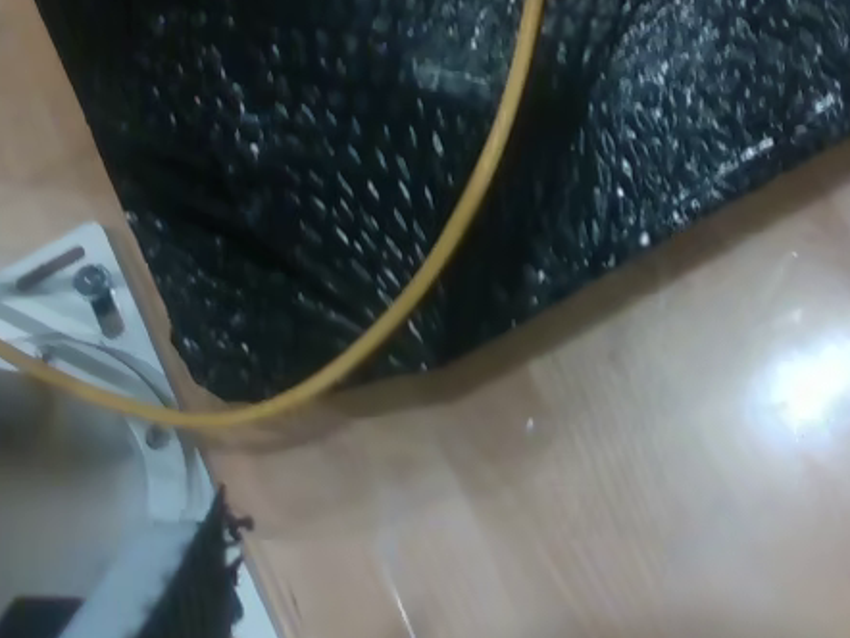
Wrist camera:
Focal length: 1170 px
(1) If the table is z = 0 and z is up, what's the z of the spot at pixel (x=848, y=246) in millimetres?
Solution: Roughly 0 millimeters
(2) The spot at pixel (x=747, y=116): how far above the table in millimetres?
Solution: Roughly 55 millimeters
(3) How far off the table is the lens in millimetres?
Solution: Roughly 429 millimeters
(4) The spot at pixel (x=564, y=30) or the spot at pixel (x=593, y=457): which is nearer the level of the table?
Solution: The spot at pixel (x=593, y=457)
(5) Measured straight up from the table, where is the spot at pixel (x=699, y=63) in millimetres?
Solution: Roughly 56 millimeters
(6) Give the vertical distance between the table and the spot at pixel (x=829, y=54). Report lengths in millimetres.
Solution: Roughly 54 millimeters
